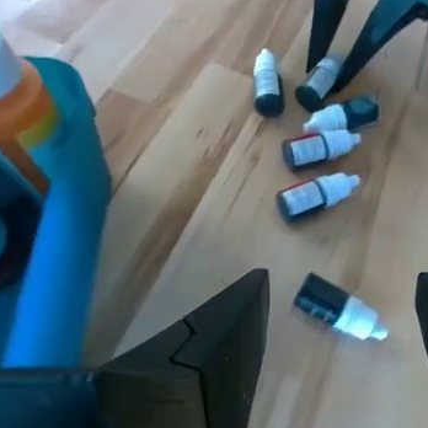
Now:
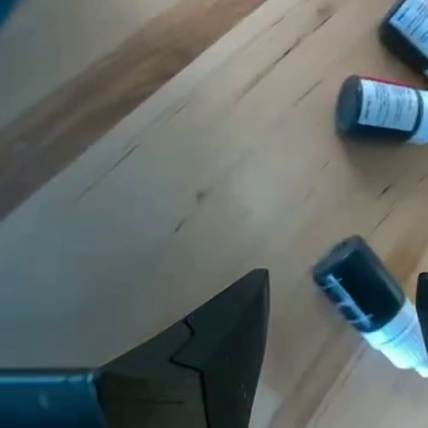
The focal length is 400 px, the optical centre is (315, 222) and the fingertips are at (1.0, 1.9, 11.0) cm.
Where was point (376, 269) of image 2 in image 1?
[329, 282]
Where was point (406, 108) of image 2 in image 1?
[313, 194]
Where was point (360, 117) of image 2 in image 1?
[292, 211]
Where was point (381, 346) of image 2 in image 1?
[347, 327]
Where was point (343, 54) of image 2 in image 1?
[270, 180]
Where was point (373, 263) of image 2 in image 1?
[324, 282]
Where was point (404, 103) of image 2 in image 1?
[310, 193]
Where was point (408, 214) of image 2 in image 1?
[346, 247]
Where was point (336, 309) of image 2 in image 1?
[312, 316]
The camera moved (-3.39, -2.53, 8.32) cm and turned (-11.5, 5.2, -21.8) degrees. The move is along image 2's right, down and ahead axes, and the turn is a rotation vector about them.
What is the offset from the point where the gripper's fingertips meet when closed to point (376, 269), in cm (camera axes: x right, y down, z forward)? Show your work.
Match in image 1: (329, 282)
Lens distortion: small
With the camera's turn undone = (329, 282) rotated by (11.5, -5.2, 21.8) degrees = (285, 197)
Shift in x = 285 - 376 = -91 px
Pixels from centre = 285 - 315 = -30 px
Depth = (focal length × move right - pixels from centre × move ahead) / shift = (400 × (-3.39) - (-30) × 8.32) / (-91) = (-1356 - (-249.6)) / (-91) = -1106.4 / (-91) = 12.2 cm
Right of the camera = (x - centre x) × depth / focal length = (376 - 315) × 12.2 / 400 = 1.9 cm
Down from the camera = (y - centre y) × depth / focal length = (269 - 222) × 12.2 / 400 = 1.4 cm
From the fingertips = (right, down, depth) - fingertips = (1.9, 1.4, 12.2) - (1.0, 1.9, 11.0) = (0.9, -0.5, 1.2) cm
Between the fingers? maybe
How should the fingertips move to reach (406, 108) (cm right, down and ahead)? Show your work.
Match in image 1: (313, 194)
Lens distortion: small
With the camera's turn undone = (313, 194) rotated by (11.5, -5.2, 21.8) degrees = (303, 107)
Shift in x = 303 - 406 = -103 px
Pixels from centre = 303 - 315 = -12 px
Depth = (focal length × move right - pixels from centre × move ahead) / shift = (400 × (-3.39) - (-12) × 8.32) / (-103) = (-1356 - (-99.84)) / (-103) = -1256.16 / (-103) = 12.2 cm
Right of the camera = (x - centre x) × depth / focal length = (406 - 315) × 12.2 / 400 = 2.8 cm
Down from the camera = (y - centre y) × depth / focal length = (108 - 222) × 12.2 / 400 = -3.5 cm
From the fingertips = (right, down, depth) - fingertips = (2.8, -3.5, 12.2) - (1.0, 1.9, 11.0) = (1.8, -5.4, 1.2) cm
Between the fingers? no
